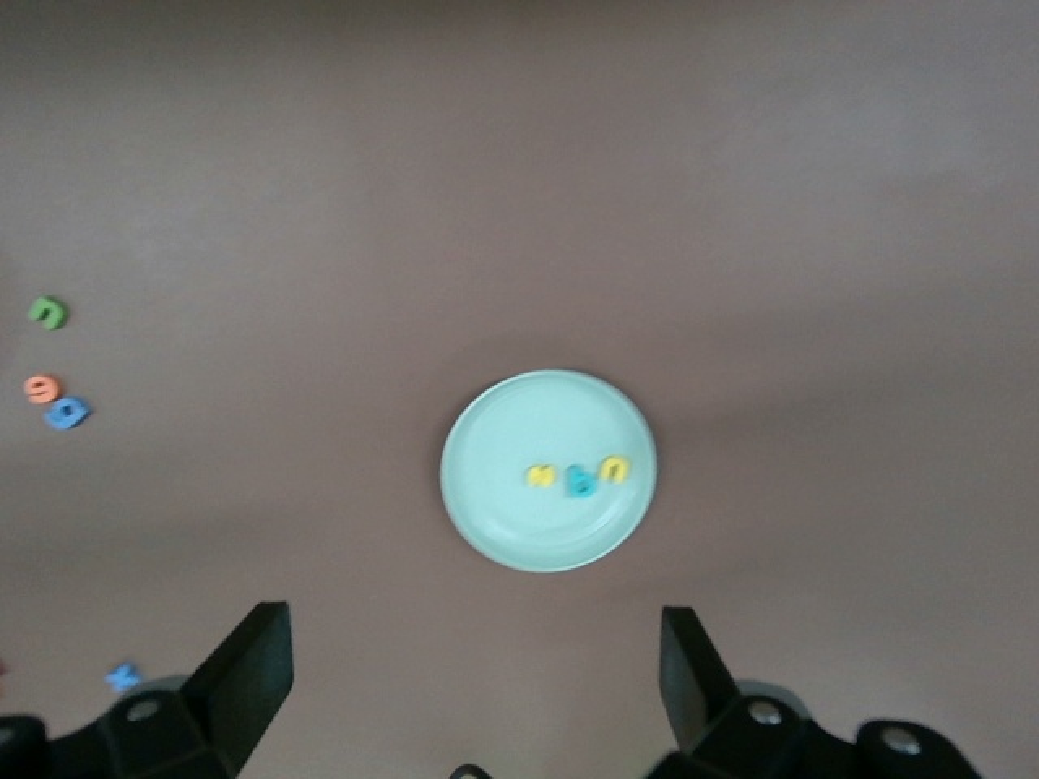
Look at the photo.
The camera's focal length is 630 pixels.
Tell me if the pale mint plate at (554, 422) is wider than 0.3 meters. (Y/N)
N
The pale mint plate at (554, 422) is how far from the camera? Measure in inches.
23.5
